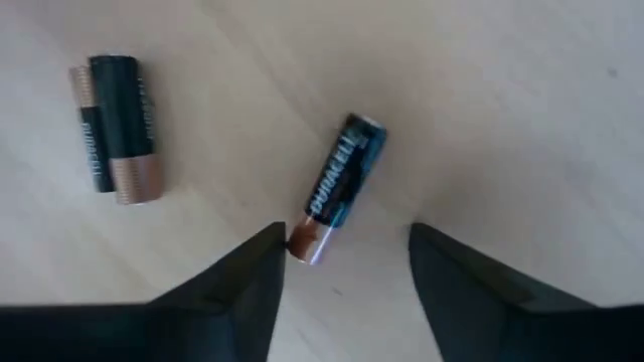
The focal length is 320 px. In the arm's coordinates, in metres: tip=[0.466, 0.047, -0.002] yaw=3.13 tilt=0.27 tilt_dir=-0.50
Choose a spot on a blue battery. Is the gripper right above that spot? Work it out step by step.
Blue battery: at (337, 188)
Spot straight below the gripper: (352, 232)
Error right in the picture ≈ -0.003 m
Error up in the picture ≈ 0.019 m
Picture right, in the arm's axes = (cos(yaw), sin(yaw)) = (cos(3.13), sin(3.13)) = (-1.000, 0.012)
Picture up, in the arm's axes = (-sin(yaw), cos(yaw)) = (-0.012, -1.000)
Move = error right · picture right + error up · picture up = -0.003 · (-1.000, 0.012) + 0.019 · (-0.012, -1.000) = (0.003, -0.019) m
Target = tip + move = (0.466, 0.047) + (0.003, -0.019) = (0.469, 0.028) m
Length of the move = √(0.003² + (-0.019)²) = 0.019 m
Lined up (within 0.02 m)? 0.019 < 0.02, so yes
